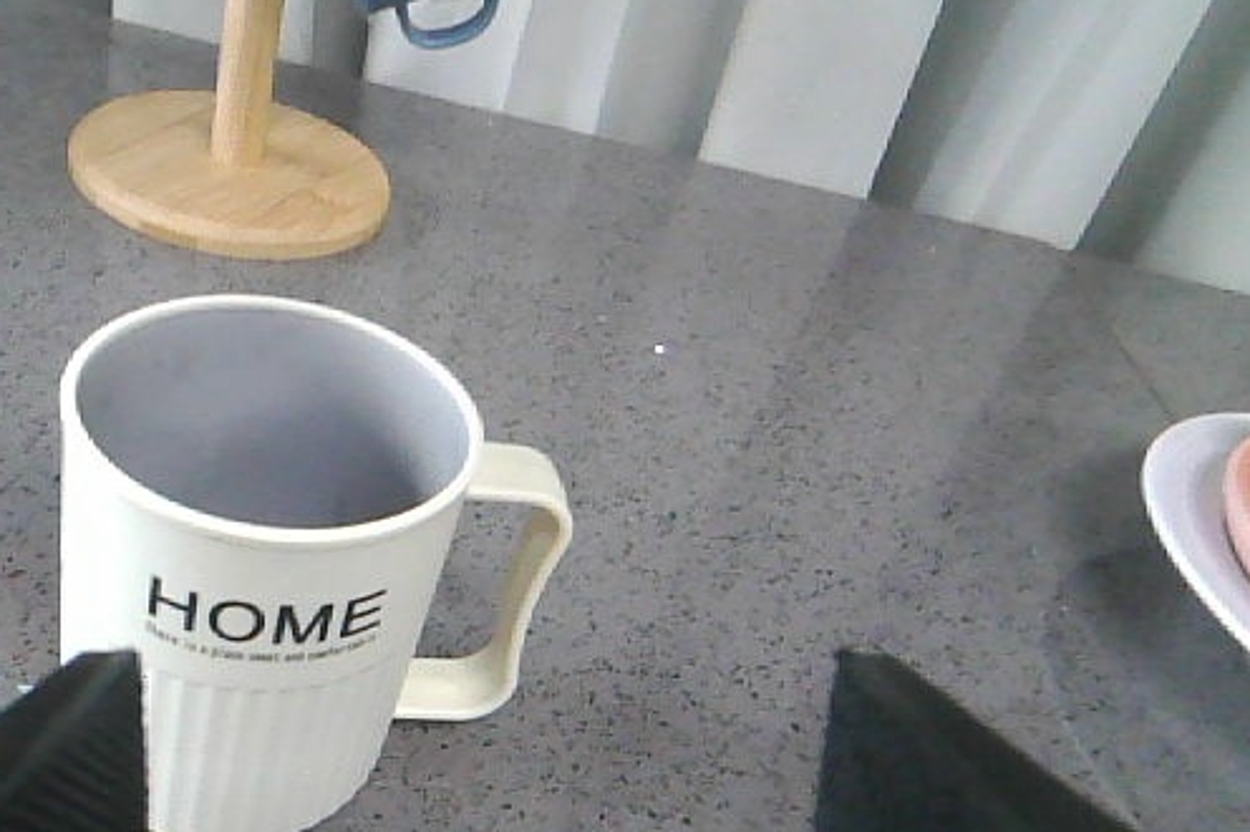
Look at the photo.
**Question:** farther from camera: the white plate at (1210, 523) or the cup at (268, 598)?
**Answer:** the white plate

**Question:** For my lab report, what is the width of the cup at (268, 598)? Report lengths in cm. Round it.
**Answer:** 10 cm

